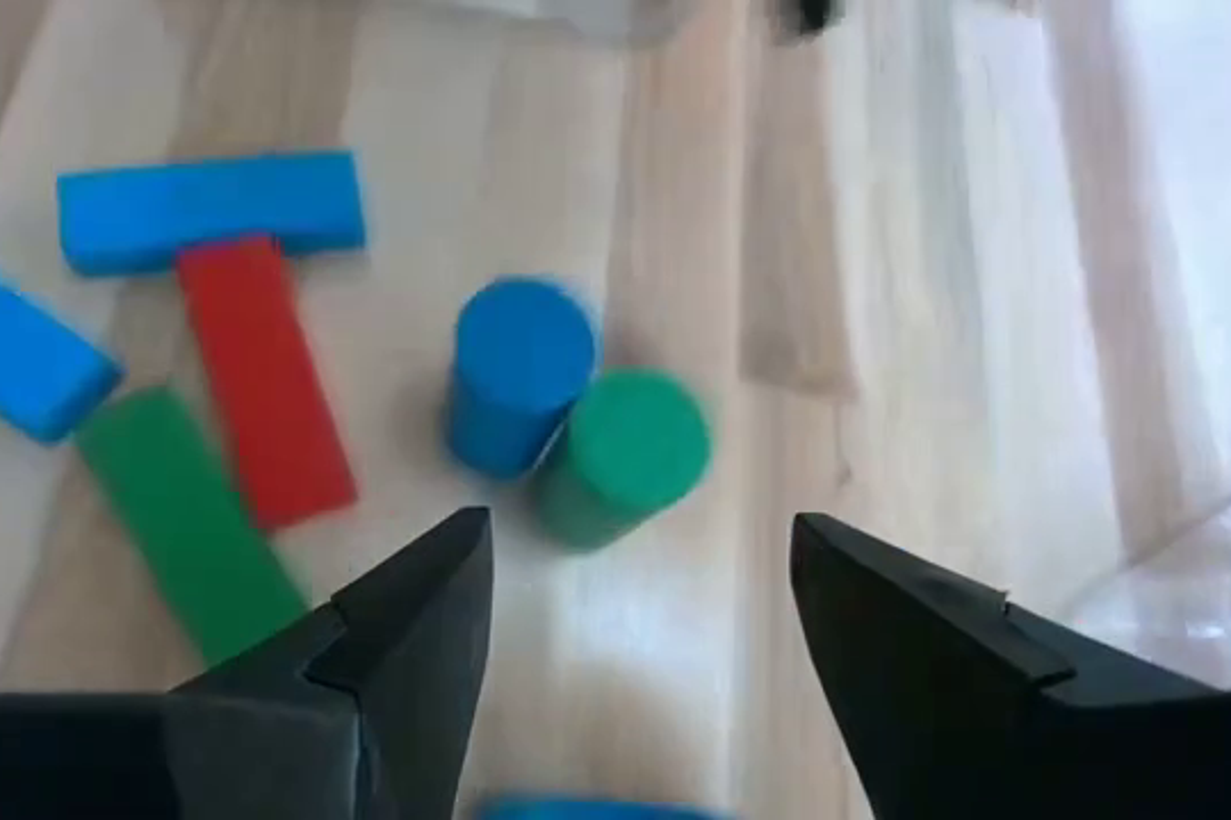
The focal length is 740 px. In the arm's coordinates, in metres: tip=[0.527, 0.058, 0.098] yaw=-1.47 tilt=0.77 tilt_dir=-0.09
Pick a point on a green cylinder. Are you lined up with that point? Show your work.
Green cylinder: pixel (625, 458)
Where the gripper would land if it went straight down: (565, 615)
Offset right in the image ≈ 0.003 m
Offset up in the image ≈ 0.023 m
Image right, in the arm's axes = (cos(yaw), sin(yaw)) = (cos(-1.47), sin(-1.47)) = (0.101, -0.995)
Image up, in the arm's axes = (-sin(yaw), cos(yaw)) = (0.995, 0.101)
Move = offset right · image right + offset up · image up = 0.003 · (0.101, -0.995) + 0.023 · (0.995, 0.101) = (0.023, -0.001) m
New position = tip + move = (0.527, 0.058) + (0.023, -0.001) = (0.550, 0.057) m
Length of the move = √(0.023² + (-0.001)²) = 0.023 m
Lined up (within 0.02 m)? 0.023 ≥ 0.02, so no
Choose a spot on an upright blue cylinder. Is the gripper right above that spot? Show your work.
Upright blue cylinder: pixel (518, 376)
Where the gripper would land if it went straight down: (565, 615)
Offset right in the image ≈ -0.019 m
Offset up in the image ≈ 0.038 m
Image right, in the arm's axes = (cos(yaw), sin(yaw)) = (cos(-1.47), sin(-1.47)) = (0.101, -0.995)
Image up, in the arm's axes = (-sin(yaw), cos(yaw)) = (0.995, 0.101)
Move = offset right · image right + offset up · image up = -0.019 · (0.101, -0.995) + 0.038 · (0.995, 0.101) = (0.036, 0.023) m
New position = tip + move = (0.527, 0.058) + (0.036, 0.023) = (0.563, 0.081) m
Length of the move = √(0.036² + 0.023²) = 0.043 m
Lined up (within 0.02 m)? 0.043 ≥ 0.02, so no
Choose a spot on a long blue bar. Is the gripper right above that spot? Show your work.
Long blue bar: pixel (208, 208)
Where the gripper would land if it went straight down: (565, 615)
Offset right in the image ≈ -0.100 m
Offset up in the image ≈ 0.101 m
Image right, in the arm's axes = (cos(yaw), sin(yaw)) = (cos(-1.47), sin(-1.47)) = (0.101, -0.995)
Image up, in the arm's axes = (-sin(yaw), cos(yaw)) = (0.995, 0.101)
Move = offset right · image right + offset up · image up = -0.100 · (0.101, -0.995) + 0.101 · (0.995, 0.101) = (0.090, 0.110) m
New position = tip + move = (0.527, 0.058) + (0.090, 0.110) = (0.617, 0.168) m
Length of the move = √(0.090² + 0.110²) = 0.142 m
Lined up (within 0.02 m)? 0.142 ≥ 0.02, so no
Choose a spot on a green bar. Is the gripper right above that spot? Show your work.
Green bar: pixel (188, 529)
Where the gripper would land if it went straight down: (565, 615)
Offset right in the image ≈ -0.091 m
Offset up in the image ≈ 0.015 m
Image right, in the arm's axes = (cos(yaw), sin(yaw)) = (cos(-1.47), sin(-1.47)) = (0.101, -0.995)
Image up, in the arm's axes = (-sin(yaw), cos(yaw)) = (0.995, 0.101)
Move = offset right · image right + offset up · image up = -0.091 · (0.101, -0.995) + 0.015 · (0.995, 0.101) = (0.006, 0.092) m
New position = tip + move = (0.527, 0.058) + (0.006, 0.092) = (0.533, 0.150) m
Length of the move = √(0.006² + 0.092²) = 0.092 m
Lined up (within 0.02 m)? 0.092 ≥ 0.02, so no
